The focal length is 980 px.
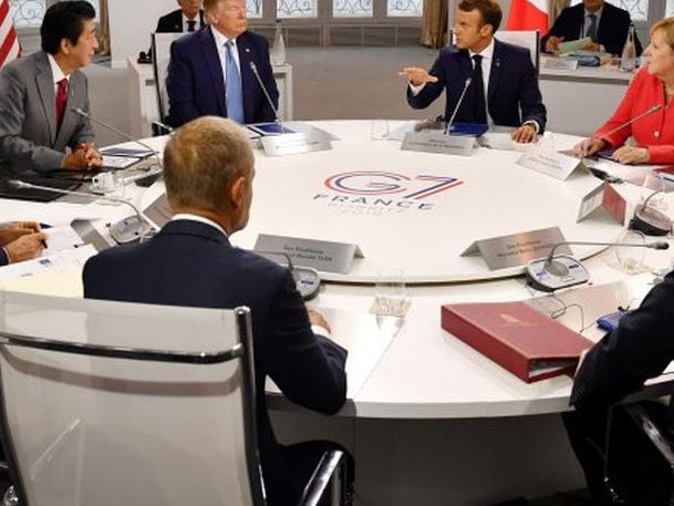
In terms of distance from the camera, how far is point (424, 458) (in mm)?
2606

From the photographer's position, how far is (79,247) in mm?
2750

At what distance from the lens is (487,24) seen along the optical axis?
448 cm

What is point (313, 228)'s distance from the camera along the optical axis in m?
2.95

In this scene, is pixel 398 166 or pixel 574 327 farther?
pixel 398 166

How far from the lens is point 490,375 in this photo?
81.9 inches

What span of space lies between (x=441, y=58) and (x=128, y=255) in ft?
10.4

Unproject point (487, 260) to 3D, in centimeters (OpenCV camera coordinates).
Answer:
(40, 2, 260)

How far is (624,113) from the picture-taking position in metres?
4.12

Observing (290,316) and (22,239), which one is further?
(22,239)

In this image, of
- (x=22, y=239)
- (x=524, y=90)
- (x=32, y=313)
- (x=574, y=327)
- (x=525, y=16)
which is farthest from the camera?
(x=525, y=16)

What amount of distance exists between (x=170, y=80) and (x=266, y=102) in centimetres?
49

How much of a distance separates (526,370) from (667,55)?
220 centimetres

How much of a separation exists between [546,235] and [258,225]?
873 millimetres

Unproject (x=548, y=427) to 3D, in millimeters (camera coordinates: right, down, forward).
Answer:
(583, 482, 2694)

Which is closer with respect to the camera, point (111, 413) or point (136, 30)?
point (111, 413)

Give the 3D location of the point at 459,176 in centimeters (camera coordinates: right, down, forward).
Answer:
(45, -28, 360)

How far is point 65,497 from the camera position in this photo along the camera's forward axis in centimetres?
173

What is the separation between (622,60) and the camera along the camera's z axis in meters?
6.43

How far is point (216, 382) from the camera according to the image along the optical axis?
5.11 ft

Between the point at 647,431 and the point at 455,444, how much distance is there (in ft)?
2.34

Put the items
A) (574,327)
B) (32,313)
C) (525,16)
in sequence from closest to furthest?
(32,313), (574,327), (525,16)

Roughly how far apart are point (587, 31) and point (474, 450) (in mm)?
5163
